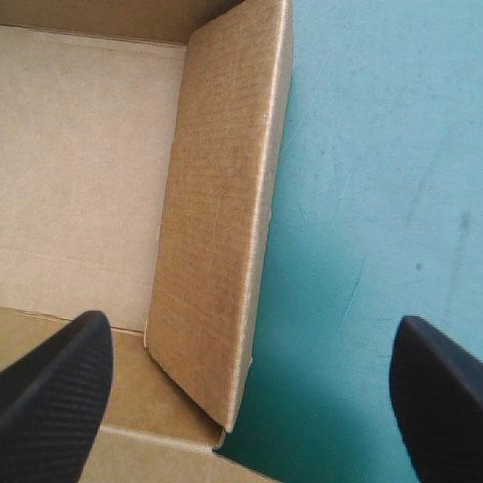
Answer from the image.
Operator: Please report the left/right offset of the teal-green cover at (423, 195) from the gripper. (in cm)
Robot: To be in line with the teal-green cover at (423, 195), the fingertips should slide 10.2 cm right.
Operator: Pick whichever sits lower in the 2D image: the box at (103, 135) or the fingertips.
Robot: The fingertips are lower in the 2D image.
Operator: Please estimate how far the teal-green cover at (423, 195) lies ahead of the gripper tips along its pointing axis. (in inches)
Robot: Along where the gripper points, the separation between its tips and the teal-green cover at (423, 195) is 6.9 in.
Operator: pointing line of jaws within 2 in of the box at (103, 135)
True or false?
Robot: False
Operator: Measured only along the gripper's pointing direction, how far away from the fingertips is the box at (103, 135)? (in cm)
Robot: Looking down the gripper's axis, the fingertips are behind the box at (103, 135) by 21.0 cm.
